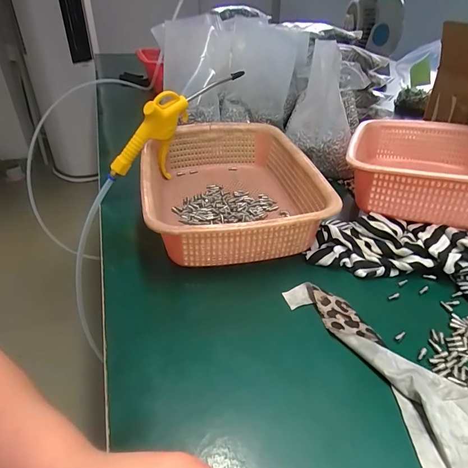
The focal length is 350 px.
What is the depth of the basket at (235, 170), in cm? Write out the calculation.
Endpoints: (141, 200), (341, 200)
Physical size ≈ 27.3 cm
Size in pixels = 341 − 141 = 200 px
Distance = focal length × physical size ÷ size in pixels = 350 × 27.3 ÷ 200 = 47.8 cm
